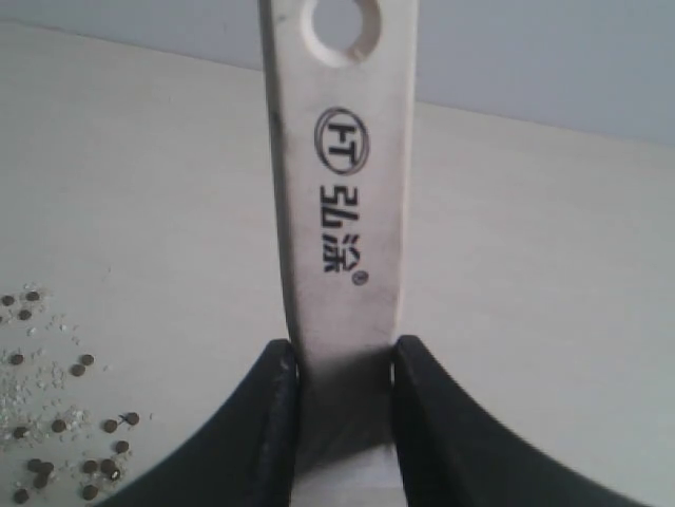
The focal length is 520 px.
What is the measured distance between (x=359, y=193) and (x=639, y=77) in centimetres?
49.0

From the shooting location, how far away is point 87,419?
0.349 metres

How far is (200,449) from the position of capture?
0.075 meters

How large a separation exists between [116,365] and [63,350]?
42mm

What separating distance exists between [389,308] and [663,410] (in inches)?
14.38

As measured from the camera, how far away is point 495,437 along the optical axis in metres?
0.076

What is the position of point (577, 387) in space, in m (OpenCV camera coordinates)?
(0.175, 0.112, 0.380)

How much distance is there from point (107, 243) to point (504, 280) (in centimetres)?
33.3

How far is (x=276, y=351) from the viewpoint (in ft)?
0.356

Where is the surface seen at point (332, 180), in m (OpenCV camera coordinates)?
(-0.001, -0.009, 0.090)

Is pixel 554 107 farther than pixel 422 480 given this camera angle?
Yes

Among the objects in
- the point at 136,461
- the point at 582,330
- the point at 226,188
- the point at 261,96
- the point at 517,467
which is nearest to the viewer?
the point at 517,467

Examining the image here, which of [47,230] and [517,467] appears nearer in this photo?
[517,467]

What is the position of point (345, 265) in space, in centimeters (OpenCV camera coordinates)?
(0.2, 0.6, 9.7)

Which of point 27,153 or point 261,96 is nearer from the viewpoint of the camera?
point 27,153

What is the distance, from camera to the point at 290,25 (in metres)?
0.081

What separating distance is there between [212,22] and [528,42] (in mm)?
320

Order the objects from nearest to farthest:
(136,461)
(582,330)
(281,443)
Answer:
(281,443), (136,461), (582,330)

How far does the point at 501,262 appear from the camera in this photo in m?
0.445

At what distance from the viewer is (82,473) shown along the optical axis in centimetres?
32.8

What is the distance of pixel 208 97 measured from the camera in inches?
22.03

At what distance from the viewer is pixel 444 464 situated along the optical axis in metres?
0.070

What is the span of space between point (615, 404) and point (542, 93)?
298 mm
